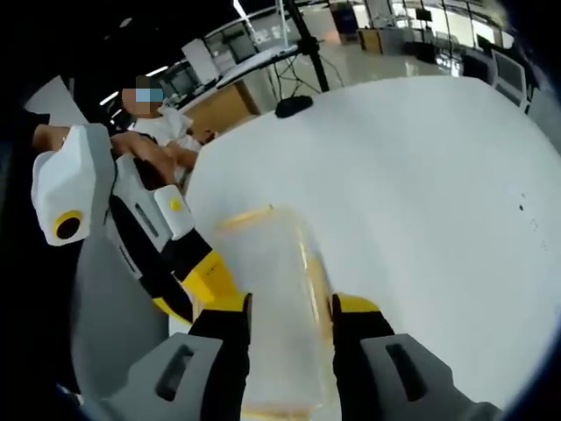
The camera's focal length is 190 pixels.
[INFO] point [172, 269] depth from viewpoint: 10 cm.
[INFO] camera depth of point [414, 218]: 18 cm.
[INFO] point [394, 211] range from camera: 19 cm.
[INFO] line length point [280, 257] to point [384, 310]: 13 cm.
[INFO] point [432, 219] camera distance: 17 cm.
